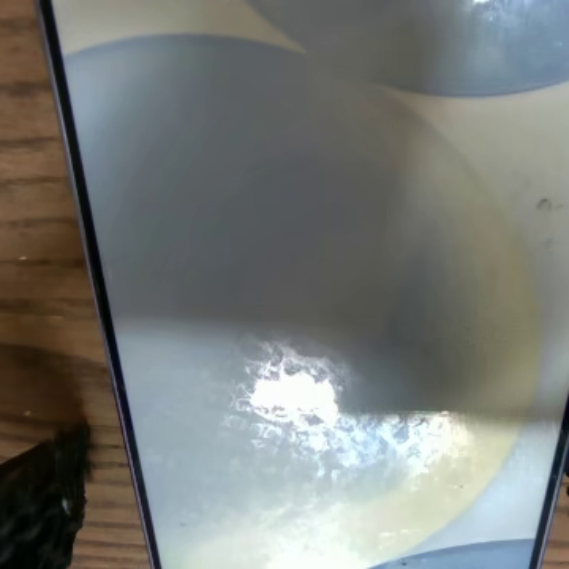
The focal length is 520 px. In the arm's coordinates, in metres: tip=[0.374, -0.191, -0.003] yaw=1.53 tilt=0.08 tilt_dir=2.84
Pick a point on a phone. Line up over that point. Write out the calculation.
Phone: at (354, 158)
Where the gripper would land: (328, 467)
Gap right in the image ≈ 0.004 m
Gap up in the image ≈ 0.057 m
Image right, in the arm's axes = (cos(yaw), sin(yaw)) = (cos(1.53), sin(1.53)) = (0.041, 0.999)
Image up, in the arm's axes = (-sin(yaw), cos(yaw)) = (-0.999, 0.041)
Move = gap right * image right + gap up * image up = 0.004 * (0.041, 0.999) + 0.057 * (-0.999, 0.041) = (-0.057, 0.006) m
Target = tip + move = (0.374, -0.191) + (-0.057, 0.006) = (0.317, -0.185) m
Length of the move = sqrt((-0.057)^2 + 0.006^2) = 0.057 m
Already lined up (within 0.02 m)? 0.057 >= 0.02, so no
